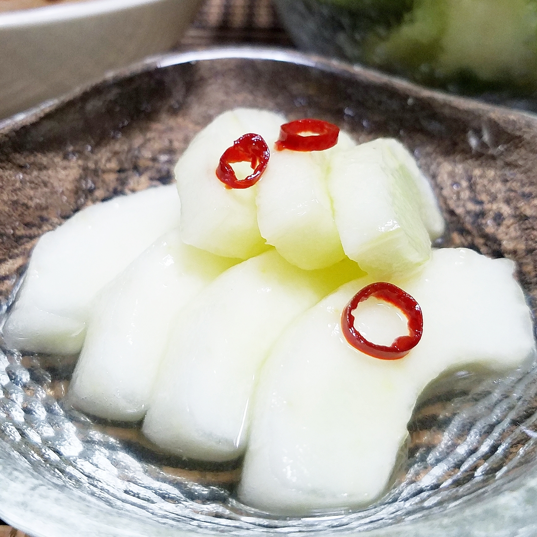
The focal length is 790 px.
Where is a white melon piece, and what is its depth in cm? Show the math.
Position in the image: (228, 353)
Edge pixels: (164, 448), (288, 263)
Apparent size = √((288 − 164)² + (448 − 263)²) = 223 px
Actual size ≈ 2.8 cm
Distance from the camera = focal length × actual size ÷ apparent size = 790 × 2.8 ÷ 223 = 9.9 cm
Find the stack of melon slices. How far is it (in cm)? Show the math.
Position in the image: (269, 311)
Edge pixels: (14, 308), (529, 319)
Apparent size = √((529 − 14)² + (319 − 308)²) = 515 px
Actual size ≈ 6.5 cm
Distance from the camera = focal length × actual size ÷ apparent size = 790 × 6.5 ÷ 515 = 10.0 cm
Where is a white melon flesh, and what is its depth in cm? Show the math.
Position in the image: (367, 394)
Edge pixels: (238, 493), (511, 268)
Apparent size = √((511 − 238)² + (493 − 268)²) = 354 px
Actual size ≈ 4.2 cm
Distance from the camera = focal length × actual size ÷ apparent size = 790 × 4.2 ÷ 354 = 9.4 cm
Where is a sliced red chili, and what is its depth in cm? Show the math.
Position in the image: (399, 303)
Edge pixels: (341, 314), (423, 327)
Apparent size = √((423 − 341)² + (327 − 314)²) = 83 px
Actual size ≈ 1.0 cm
Distance from the camera = focal length × actual size ÷ apparent size = 790 × 1.0 ÷ 83 = 9.5 cm
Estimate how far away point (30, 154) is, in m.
0.12
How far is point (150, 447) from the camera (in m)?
0.10
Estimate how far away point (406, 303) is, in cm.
9.9
